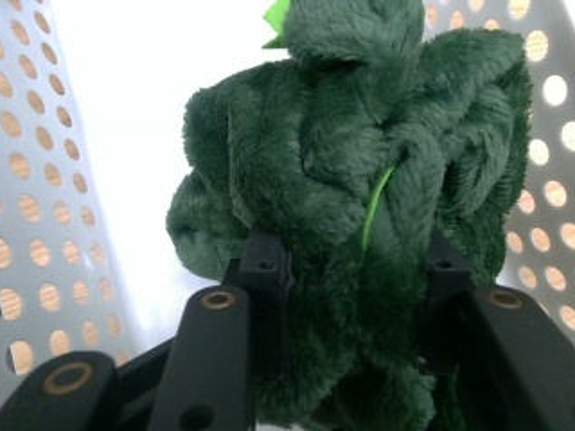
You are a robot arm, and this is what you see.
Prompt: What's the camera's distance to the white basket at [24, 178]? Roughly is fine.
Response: 0.12 m

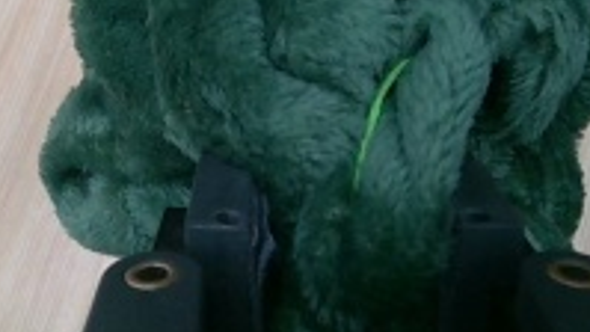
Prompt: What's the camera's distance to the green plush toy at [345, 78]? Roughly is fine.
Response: 0.08 m

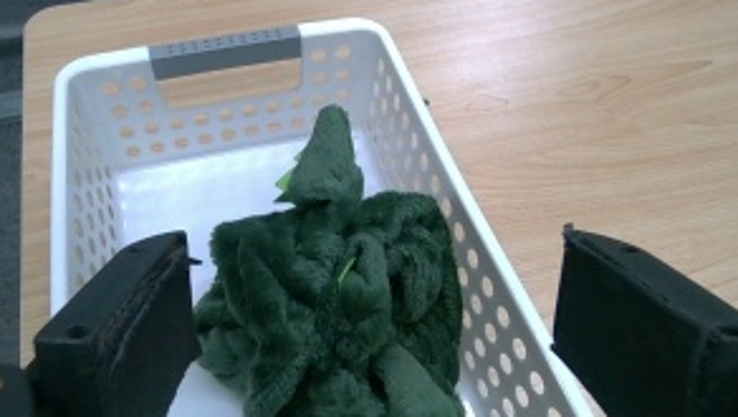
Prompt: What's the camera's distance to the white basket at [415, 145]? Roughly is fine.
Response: 0.27 m

